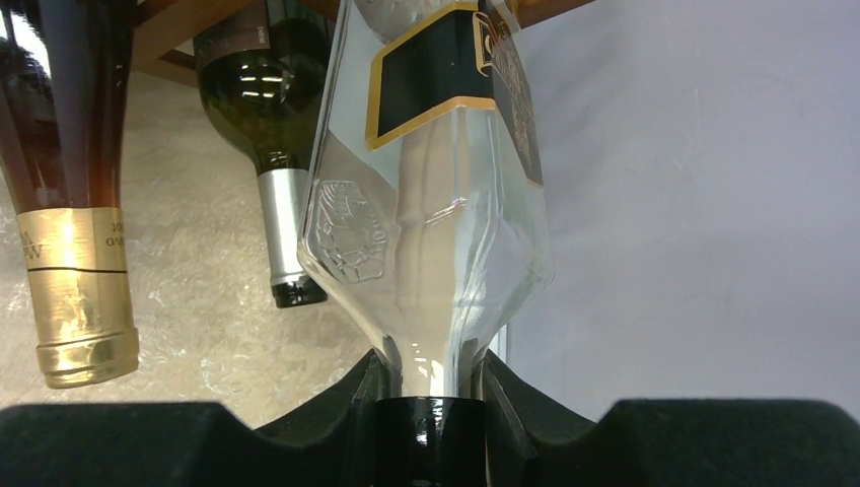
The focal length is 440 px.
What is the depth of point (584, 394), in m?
0.282
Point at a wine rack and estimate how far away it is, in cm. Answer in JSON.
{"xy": [171, 19], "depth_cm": 18.6}
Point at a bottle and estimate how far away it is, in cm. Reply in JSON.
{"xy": [64, 36], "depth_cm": 15.0}
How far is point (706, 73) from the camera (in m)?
0.212
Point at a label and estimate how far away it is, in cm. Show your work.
Location: (240, 35)
Opposite edges: (194, 46), (268, 23)
Size in pixels = sqrt((268 - 194)^2 + (46 - 23)^2) = 77 px
Real size ≈ 3.8 cm
Distance from the camera = focal length * real size / size in pixels = 440 * 3.8 / 77 = 21.7 cm
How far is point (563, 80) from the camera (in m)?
0.339
